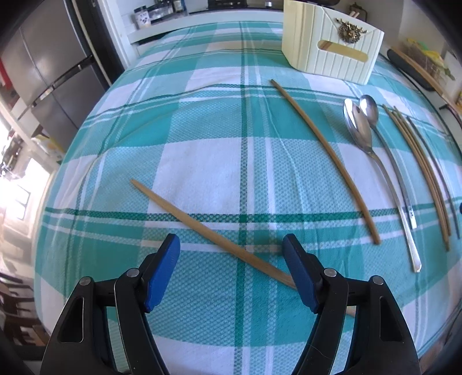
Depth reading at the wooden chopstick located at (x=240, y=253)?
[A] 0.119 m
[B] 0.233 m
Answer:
[A] 0.119 m
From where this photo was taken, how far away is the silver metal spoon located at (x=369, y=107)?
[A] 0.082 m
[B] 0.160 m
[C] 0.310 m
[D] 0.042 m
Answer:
[B] 0.160 m
